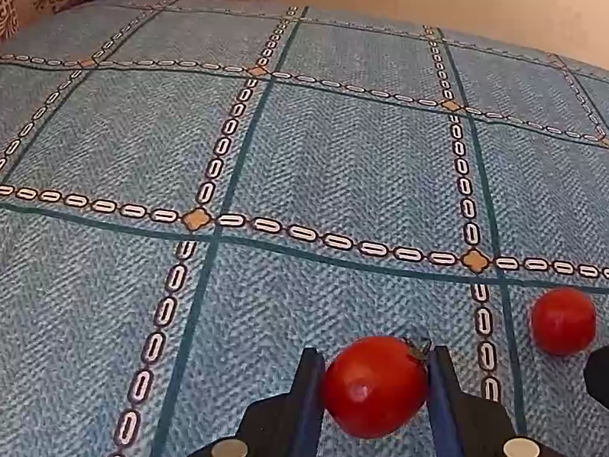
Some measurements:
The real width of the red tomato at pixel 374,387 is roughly 2.6 cm.
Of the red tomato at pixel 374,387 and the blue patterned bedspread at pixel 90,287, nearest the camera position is the red tomato.
